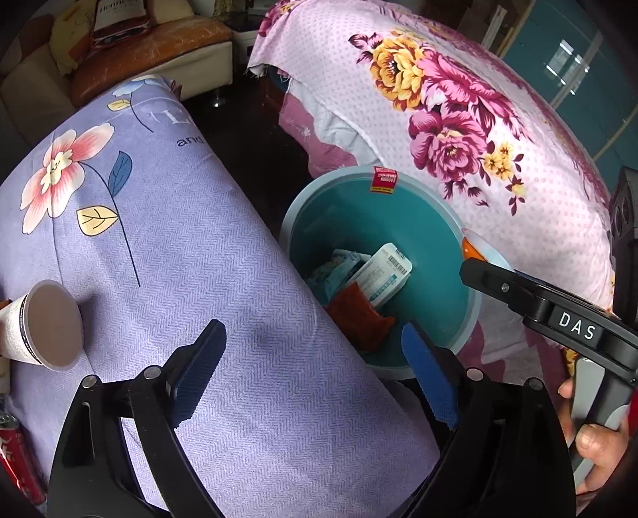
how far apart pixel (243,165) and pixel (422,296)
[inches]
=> 30.3 in
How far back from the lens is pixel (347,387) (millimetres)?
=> 130 mm
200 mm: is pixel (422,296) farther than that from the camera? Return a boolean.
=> true
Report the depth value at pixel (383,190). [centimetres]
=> 29.5 cm
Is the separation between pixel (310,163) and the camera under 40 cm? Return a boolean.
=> false
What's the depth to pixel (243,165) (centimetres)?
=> 84.3 cm
